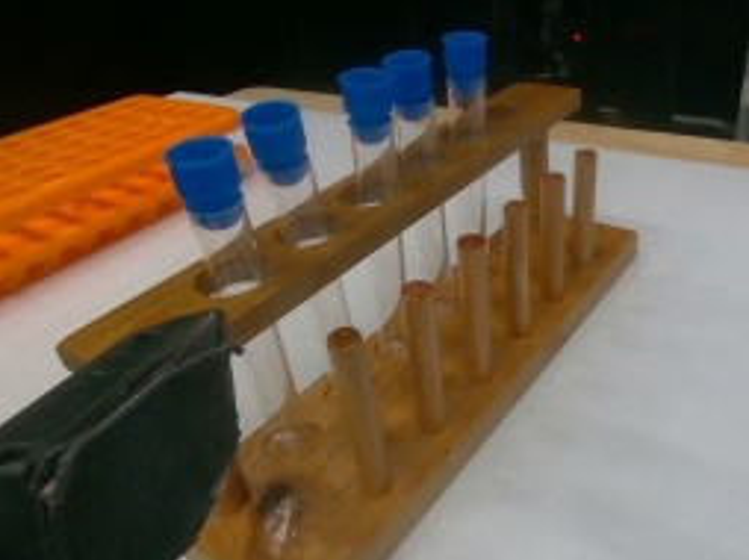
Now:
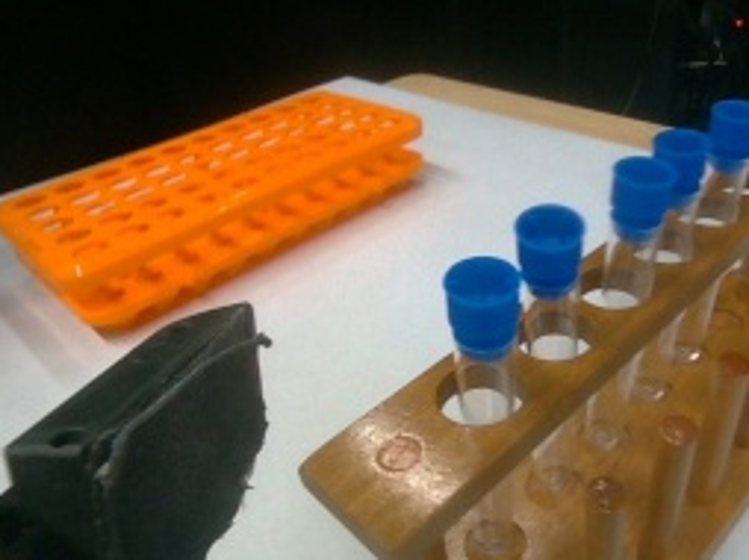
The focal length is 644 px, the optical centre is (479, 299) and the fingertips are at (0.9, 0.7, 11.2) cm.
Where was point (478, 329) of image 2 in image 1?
[198, 192]
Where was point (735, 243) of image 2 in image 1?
[482, 156]
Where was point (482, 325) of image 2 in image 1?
[201, 188]
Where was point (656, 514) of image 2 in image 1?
[420, 381]
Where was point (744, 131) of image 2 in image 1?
[468, 53]
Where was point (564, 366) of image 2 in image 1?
[311, 249]
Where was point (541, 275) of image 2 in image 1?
[268, 159]
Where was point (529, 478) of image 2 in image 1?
[327, 389]
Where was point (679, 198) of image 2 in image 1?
[409, 106]
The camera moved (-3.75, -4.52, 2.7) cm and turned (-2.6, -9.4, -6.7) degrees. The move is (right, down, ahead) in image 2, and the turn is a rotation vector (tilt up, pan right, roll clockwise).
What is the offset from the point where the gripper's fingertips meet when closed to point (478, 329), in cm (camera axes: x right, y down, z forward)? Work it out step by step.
Match in image 1: (198, 192)
Lens distortion: small
With the camera's turn undone = (198, 192) rotated by (2.6, 9.4, 6.7) degrees = (329, 144)
Parallax in y = 144 - 329 = -185 px
Pixels from centre = 144 - 299 = -155 px
Depth = (focal length × move down - pixels from centre × move ahead) / parallax = (644 × (-4.52) - (-155) × 2.7) / (-185) = (-2910.88 - (-418.5)) / (-185) = -2492.38 / (-185) = 13.5 cm
Right of the camera = (x - centre x) × depth / focal length = (478 - 479) × 13.5 / 644 = 0.0 cm
Down from the camera = (y - centre y) × depth / focal length = (329 - 299) × 13.5 / 644 = 0.6 cm
Offset = (right, down, depth) - fingertips = (0.0, 0.6, 13.5) - (0.9, 0.7, 11.2) = (-0.9, -0.1, 2.3) cm
Between the fingers? no
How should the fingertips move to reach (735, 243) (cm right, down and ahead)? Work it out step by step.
Match in image 1: (482, 156)
Lens distortion: small
With the camera's turn undone = (482, 156) rotated by (2.6, 9.4, 6.7) degrees = (608, 130)
Parallax in x = 608 - 735 = -127 px
Pixels from centre = 608 - 479 = 129 px
Depth = (focal length × move right - pixels from centre × move ahead) / parallax = (644 × (-3.75) - 129 × 2.7) / (-127) = (-2415 - 348.3) / (-127) = -2763.3 / (-127) = 21.8 cm
Right of the camera = (x - centre x) × depth / focal length = (735 - 479) × 21.8 / 644 = 8.7 cm
Down from the camera = (y - centre y) × depth / focal length = (243 - 299) × 21.8 / 644 = -1.9 cm
Offset = (right, down, depth) - fingertips = (8.7, -1.9, 21.8) - (0.9, 0.7, 11.2) = (7.8, -2.6, 10.6) cm
Between the fingers? no
